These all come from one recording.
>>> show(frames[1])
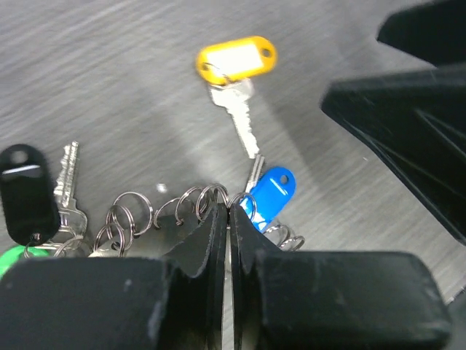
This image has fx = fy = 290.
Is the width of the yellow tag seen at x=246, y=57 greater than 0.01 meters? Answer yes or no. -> yes
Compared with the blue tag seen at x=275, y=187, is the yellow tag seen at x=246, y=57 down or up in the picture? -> up
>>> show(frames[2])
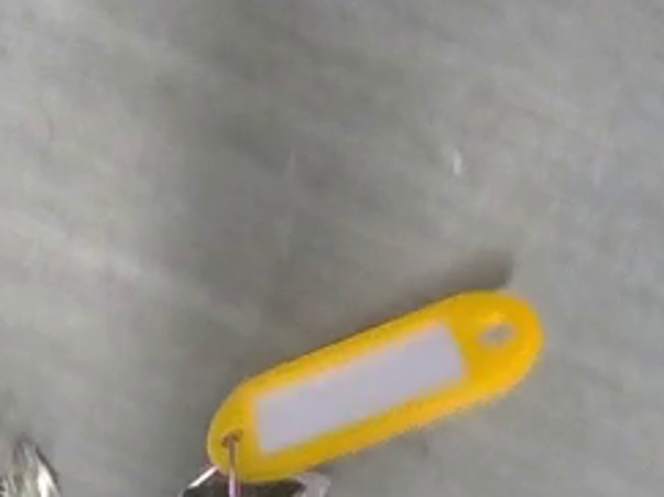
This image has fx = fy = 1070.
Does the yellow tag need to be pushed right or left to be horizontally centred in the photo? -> left
